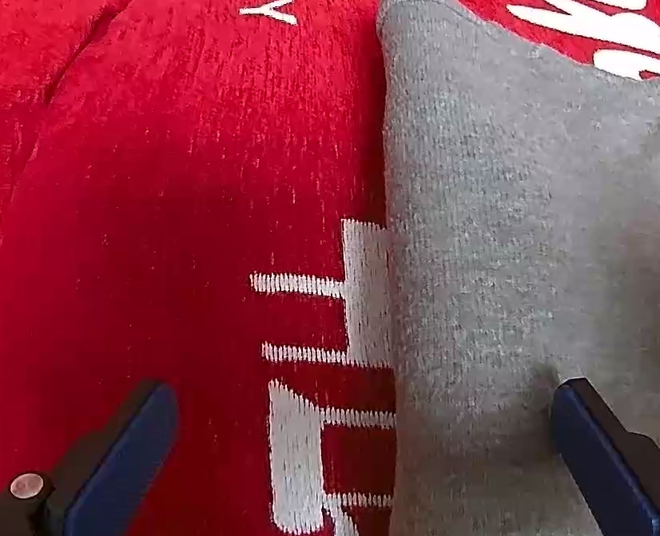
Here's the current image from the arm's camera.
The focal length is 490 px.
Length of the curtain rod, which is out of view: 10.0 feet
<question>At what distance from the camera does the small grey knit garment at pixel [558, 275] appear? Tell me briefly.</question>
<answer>Around 13.2 cm.</answer>
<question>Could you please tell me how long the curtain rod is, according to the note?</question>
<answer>The curtain rod is 10.0 feet long.</answer>
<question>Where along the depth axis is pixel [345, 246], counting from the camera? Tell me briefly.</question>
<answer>I'd estimate 18.6 cm.</answer>
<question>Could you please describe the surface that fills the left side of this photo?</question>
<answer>It is a red, textured fabric with white lettering on it.</answer>
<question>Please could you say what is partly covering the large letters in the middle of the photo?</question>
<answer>The plain folded cloth</answer>
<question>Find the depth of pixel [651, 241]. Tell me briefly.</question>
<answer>Roughly 15.2 cm.</answer>
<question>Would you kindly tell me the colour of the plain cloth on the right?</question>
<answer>Grey</answer>
